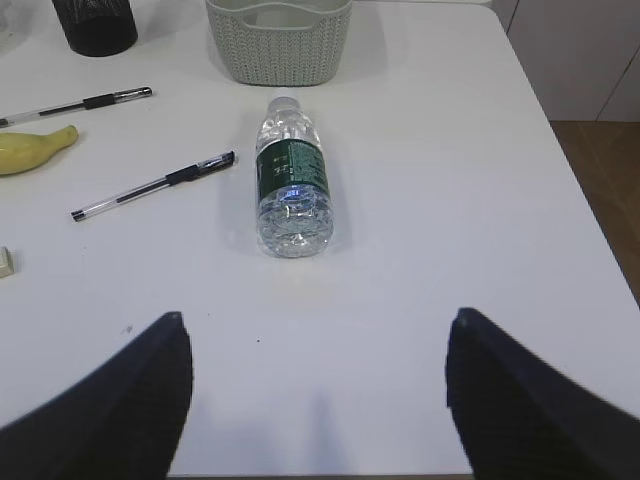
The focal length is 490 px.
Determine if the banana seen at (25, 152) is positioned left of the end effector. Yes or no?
yes
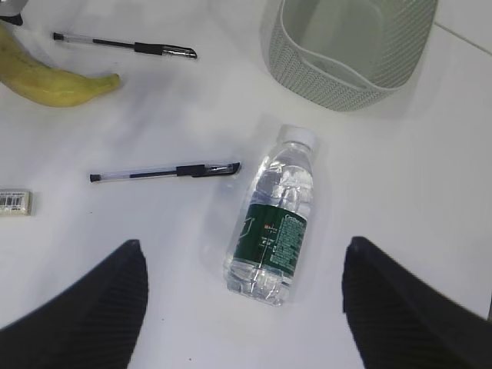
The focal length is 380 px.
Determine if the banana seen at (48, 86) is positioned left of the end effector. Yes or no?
yes
